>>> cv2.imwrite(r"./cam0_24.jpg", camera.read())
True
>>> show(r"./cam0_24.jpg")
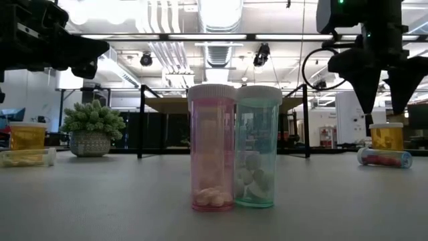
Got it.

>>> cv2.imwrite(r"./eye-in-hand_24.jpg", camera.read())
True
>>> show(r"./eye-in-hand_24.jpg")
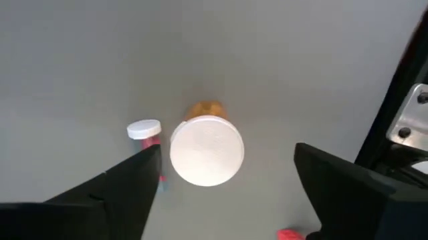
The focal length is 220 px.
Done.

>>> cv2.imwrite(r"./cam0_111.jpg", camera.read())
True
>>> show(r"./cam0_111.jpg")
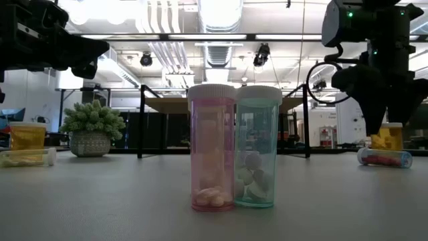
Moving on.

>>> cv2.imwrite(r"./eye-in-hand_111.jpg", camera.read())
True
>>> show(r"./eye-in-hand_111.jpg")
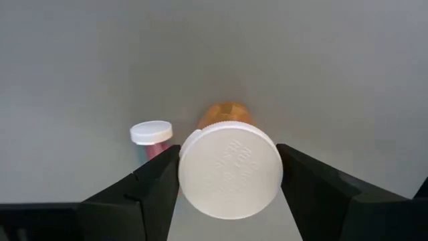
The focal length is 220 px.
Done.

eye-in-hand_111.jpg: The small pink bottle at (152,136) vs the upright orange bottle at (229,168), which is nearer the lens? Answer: the upright orange bottle
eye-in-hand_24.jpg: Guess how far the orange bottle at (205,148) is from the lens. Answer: around 0.131 m
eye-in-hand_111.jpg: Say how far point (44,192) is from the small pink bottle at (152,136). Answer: around 0.112 m
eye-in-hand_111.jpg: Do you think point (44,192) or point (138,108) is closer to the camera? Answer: point (138,108)
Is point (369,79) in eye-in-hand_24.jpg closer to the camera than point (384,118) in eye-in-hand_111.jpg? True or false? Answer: false
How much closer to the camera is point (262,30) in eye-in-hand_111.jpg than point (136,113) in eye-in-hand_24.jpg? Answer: 0.054 m
